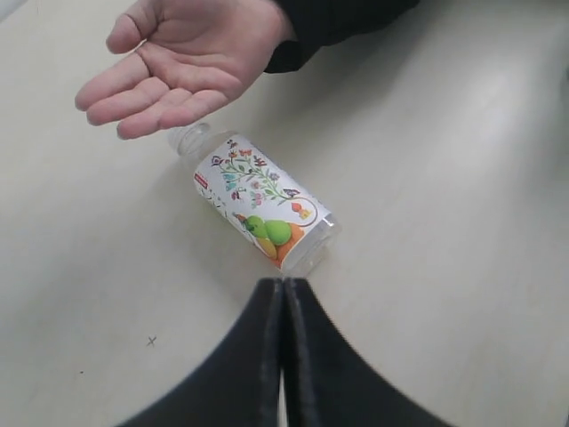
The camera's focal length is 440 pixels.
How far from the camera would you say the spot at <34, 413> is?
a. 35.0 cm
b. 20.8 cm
a
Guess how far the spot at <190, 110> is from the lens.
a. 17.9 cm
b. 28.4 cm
b
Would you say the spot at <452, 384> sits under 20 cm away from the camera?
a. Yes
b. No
b
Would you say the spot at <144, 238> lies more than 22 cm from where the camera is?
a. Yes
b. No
a
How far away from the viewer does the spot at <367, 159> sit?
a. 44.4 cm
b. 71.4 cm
a
